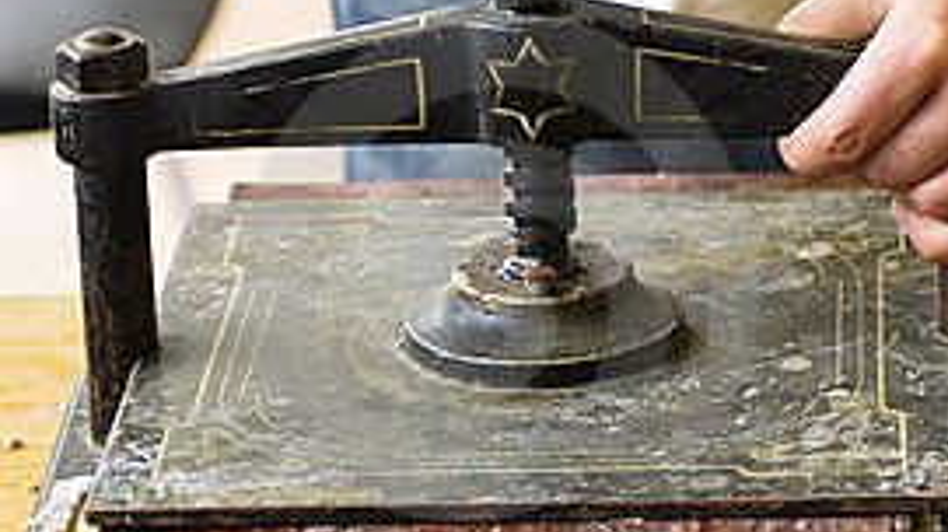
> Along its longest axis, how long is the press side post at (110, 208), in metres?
0.146 metres
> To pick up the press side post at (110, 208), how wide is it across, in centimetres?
2.5 centimetres
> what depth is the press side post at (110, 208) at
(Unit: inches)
71.1 inches
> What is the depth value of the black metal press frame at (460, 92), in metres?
1.773 metres
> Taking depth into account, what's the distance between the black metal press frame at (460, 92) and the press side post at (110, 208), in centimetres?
13.7 centimetres
